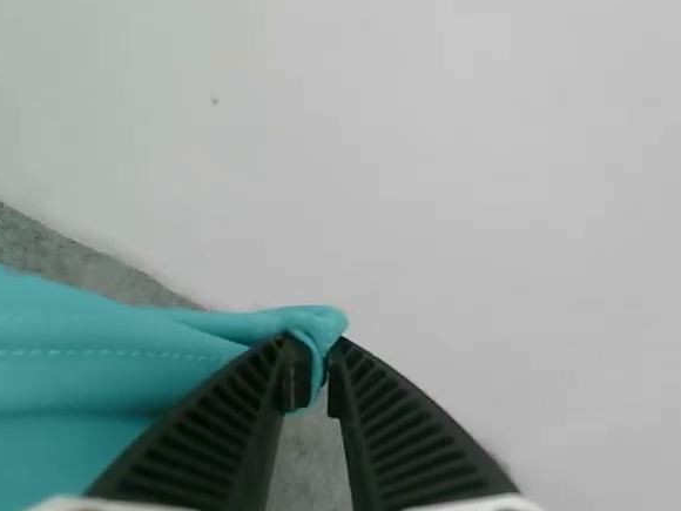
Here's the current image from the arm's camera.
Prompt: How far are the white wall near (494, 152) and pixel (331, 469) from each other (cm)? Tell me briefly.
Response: approx 24.1 cm

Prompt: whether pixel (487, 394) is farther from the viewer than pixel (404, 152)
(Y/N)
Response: Y

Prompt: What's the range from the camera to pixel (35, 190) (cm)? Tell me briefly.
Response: Pixel (35, 190) sits about 31.2 cm away.

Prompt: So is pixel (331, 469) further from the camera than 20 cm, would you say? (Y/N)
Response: Y

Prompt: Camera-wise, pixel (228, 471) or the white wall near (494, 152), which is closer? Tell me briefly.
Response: Pixel (228, 471) is nearer the lens.

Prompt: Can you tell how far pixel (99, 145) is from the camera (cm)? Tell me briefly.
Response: Roughly 31.6 cm.

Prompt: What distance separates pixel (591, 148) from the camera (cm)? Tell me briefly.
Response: Depth: 32.5 cm.

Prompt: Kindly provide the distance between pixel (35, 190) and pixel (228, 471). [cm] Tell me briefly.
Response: They're about 28.3 cm apart.

